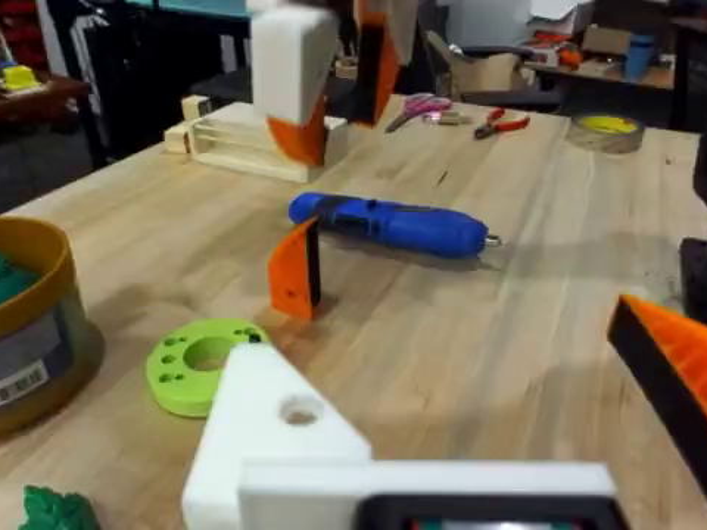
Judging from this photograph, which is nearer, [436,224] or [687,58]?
[436,224]

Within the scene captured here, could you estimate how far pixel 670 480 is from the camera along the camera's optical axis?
0.320 m

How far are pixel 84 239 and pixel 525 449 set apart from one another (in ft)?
1.558

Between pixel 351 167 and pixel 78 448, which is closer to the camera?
pixel 78 448

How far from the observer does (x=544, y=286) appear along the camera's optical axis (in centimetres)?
49.0

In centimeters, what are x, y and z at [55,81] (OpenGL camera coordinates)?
(-81.0, 49.8, -148.3)

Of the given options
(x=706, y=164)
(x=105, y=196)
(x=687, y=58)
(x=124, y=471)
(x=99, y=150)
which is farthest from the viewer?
(x=99, y=150)

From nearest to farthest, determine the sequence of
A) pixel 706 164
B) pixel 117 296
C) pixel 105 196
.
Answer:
pixel 706 164 → pixel 117 296 → pixel 105 196

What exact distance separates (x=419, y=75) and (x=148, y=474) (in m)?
1.388

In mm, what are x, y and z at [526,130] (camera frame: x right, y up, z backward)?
(275, 214, -848)

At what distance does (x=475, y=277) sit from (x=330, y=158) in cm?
30.2

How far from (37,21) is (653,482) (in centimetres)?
369.5

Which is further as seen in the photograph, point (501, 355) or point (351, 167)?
point (351, 167)

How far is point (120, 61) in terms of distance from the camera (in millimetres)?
2092

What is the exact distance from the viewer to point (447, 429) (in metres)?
0.353

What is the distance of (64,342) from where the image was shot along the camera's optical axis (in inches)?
13.92

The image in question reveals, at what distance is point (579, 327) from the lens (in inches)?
17.36

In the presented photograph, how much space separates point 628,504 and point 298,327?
10.29 inches

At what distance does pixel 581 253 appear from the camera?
1.762 ft

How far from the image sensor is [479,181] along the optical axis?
68.5 cm

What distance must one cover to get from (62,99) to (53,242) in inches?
49.37

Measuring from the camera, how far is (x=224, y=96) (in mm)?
808

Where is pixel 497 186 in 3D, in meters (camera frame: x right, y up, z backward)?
(0.181, 0.099, -0.672)
